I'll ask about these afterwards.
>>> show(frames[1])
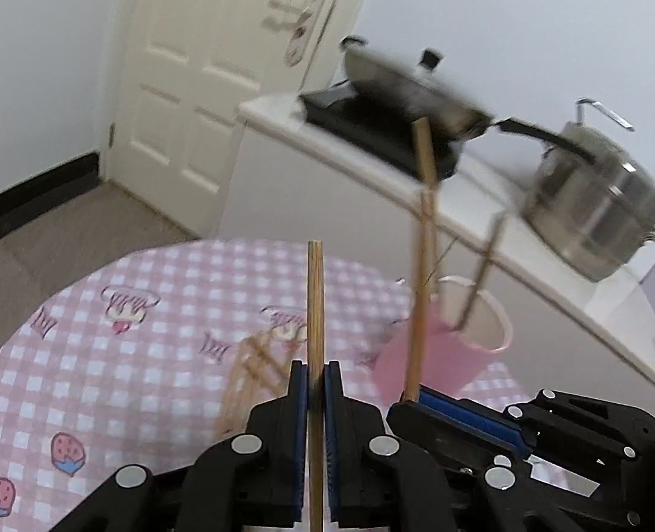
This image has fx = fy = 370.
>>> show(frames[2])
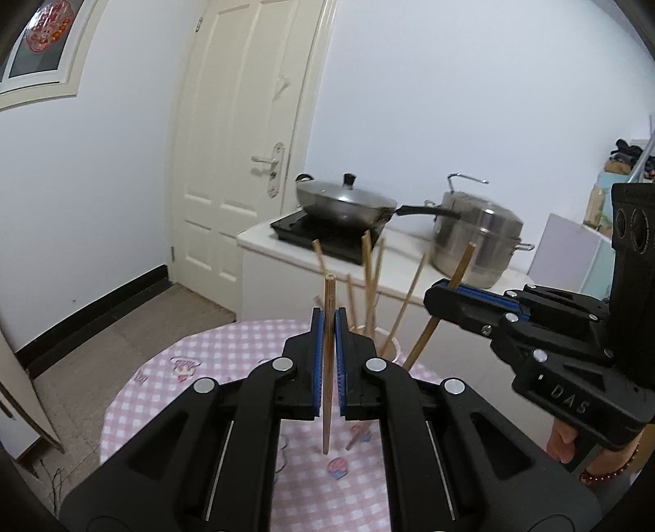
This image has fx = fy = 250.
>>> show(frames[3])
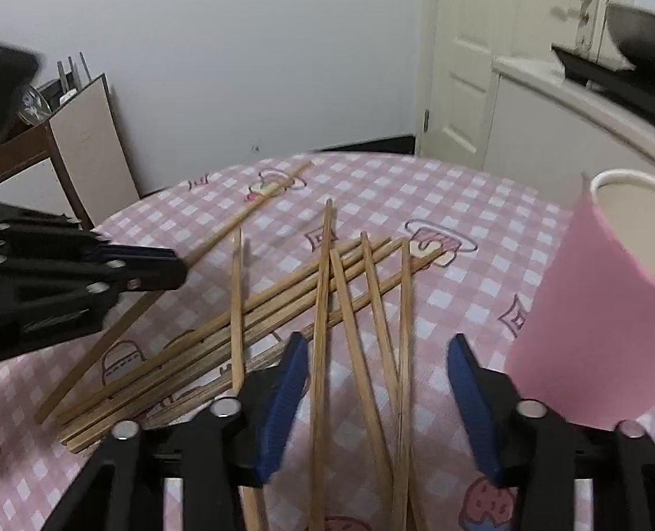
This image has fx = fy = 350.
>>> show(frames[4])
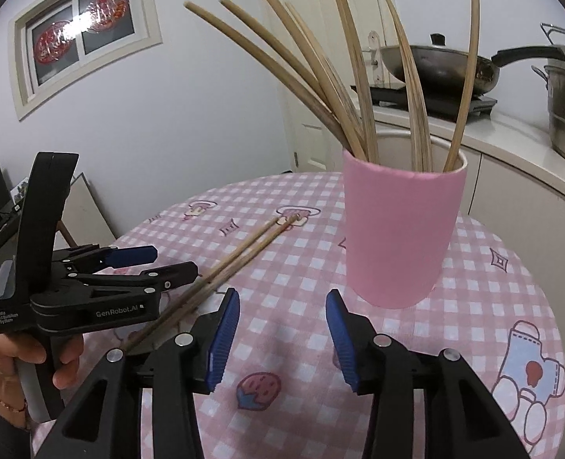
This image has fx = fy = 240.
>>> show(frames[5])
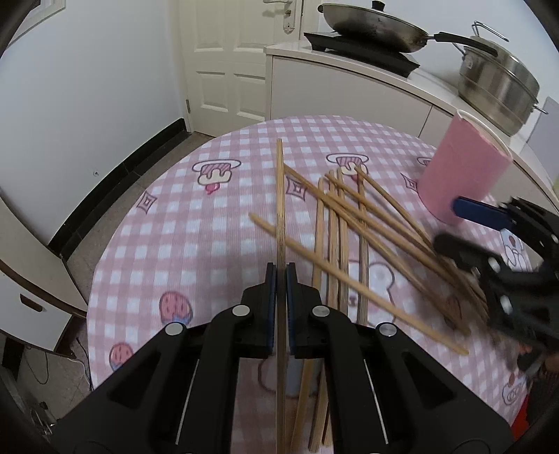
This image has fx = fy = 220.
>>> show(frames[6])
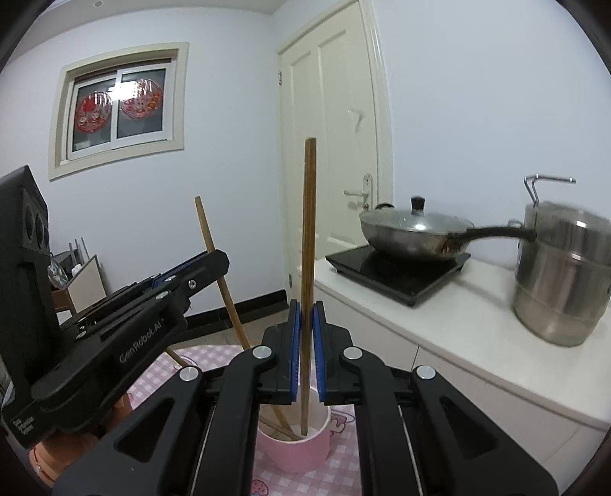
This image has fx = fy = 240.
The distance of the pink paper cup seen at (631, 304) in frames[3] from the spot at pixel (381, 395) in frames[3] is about 4.7 in.
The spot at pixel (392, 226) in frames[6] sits 19.1 in from the camera.
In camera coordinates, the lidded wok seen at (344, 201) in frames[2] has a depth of 24.8 in.
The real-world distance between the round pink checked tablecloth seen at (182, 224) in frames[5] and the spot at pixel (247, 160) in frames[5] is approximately 3.9 in.
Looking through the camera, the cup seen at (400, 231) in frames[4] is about 4.7 in away.
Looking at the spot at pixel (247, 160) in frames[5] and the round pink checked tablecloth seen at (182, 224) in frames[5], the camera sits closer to the round pink checked tablecloth seen at (182, 224) in frames[5].
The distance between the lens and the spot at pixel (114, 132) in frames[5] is 37.7 in.
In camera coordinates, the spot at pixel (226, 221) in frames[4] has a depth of 11.6 in.
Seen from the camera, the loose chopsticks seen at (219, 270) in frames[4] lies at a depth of 8.8 in.
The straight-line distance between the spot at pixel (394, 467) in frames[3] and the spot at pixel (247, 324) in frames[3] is 4.3 in.
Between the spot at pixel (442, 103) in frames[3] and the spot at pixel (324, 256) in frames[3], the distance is 56.3 in.
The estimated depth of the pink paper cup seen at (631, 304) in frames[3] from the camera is 2.8 in.
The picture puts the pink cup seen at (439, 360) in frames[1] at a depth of 10.5 in.
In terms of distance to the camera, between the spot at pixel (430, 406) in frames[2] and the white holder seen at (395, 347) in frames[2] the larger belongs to the white holder seen at (395, 347) in frames[2].
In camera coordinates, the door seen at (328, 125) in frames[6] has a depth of 44.0 in.
